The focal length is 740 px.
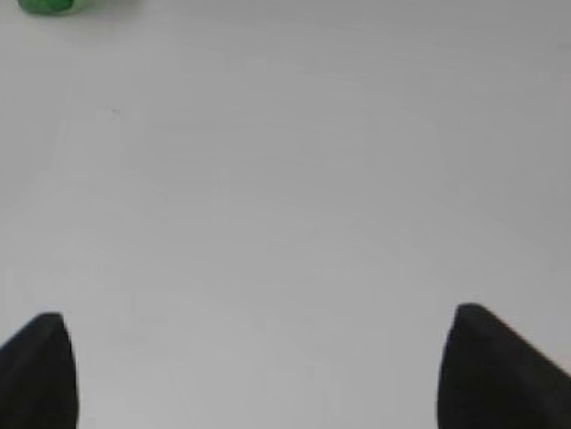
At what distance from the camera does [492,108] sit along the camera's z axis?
461mm

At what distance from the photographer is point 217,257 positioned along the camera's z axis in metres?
0.397

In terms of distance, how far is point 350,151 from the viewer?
0.442 metres

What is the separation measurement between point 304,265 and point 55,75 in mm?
221

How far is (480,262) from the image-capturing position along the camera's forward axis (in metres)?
0.392

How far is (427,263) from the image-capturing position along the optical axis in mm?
392

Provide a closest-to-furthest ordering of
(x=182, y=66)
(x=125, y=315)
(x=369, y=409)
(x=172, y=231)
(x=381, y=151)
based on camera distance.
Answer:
(x=369, y=409), (x=125, y=315), (x=172, y=231), (x=381, y=151), (x=182, y=66)

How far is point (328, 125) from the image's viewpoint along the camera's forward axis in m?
0.455

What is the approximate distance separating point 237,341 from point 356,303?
6.3 centimetres

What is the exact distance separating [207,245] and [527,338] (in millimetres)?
169

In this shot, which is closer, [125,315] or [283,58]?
[125,315]

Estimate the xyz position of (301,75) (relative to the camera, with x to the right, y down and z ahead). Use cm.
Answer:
(1.0, -9.0, 48.4)

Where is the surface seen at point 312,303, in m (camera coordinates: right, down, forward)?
(0.013, 0.045, 0.379)

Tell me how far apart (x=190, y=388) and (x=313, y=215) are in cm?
11.9

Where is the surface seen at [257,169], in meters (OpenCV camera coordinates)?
(-0.016, -0.026, 0.434)

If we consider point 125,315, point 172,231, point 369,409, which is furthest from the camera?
point 172,231

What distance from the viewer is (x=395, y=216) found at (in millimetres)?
412

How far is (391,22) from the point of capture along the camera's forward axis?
51.4 cm

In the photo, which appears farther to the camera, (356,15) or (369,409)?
(356,15)

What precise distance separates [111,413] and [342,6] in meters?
0.322

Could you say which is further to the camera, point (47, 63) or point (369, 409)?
point (47, 63)

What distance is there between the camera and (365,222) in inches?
16.10

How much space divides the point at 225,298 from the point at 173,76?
17.4 cm
